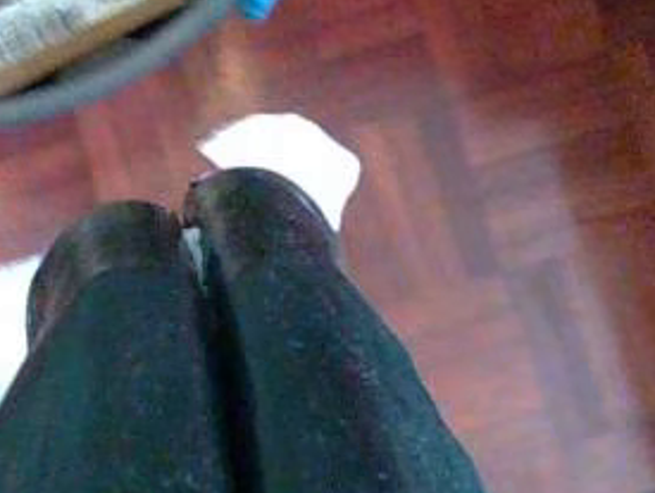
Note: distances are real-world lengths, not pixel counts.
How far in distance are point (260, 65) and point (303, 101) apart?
0.127ft

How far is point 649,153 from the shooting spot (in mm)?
713

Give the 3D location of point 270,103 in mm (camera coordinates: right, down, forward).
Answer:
(-41, -100, 663)

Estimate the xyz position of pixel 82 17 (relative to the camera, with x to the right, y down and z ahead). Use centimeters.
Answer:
(-12.6, -11.7, 47.2)

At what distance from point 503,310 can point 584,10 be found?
0.218m

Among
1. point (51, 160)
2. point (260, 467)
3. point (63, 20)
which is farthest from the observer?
point (51, 160)

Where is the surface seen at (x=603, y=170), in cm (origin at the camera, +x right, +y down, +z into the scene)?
(19.0, -5.5, 70.8)

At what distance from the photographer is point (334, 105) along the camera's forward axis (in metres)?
0.669

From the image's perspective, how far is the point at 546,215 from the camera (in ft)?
2.306

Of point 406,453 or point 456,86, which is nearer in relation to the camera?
point 406,453

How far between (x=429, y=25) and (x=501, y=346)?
0.751 feet

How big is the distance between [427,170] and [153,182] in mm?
191

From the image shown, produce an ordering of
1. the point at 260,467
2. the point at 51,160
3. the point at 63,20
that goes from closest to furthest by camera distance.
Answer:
1. the point at 260,467
2. the point at 63,20
3. the point at 51,160

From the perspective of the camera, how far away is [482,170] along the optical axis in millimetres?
692

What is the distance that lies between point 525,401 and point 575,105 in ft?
0.685

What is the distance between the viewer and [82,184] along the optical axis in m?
0.641

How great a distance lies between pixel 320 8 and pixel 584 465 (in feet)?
1.206

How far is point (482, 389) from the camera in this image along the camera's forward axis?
0.701 meters

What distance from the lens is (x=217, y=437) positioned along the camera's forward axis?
61mm

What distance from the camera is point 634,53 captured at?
0.706 metres

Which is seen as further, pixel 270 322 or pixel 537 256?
pixel 537 256

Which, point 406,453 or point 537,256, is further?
point 537,256

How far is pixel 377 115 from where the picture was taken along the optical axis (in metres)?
0.676
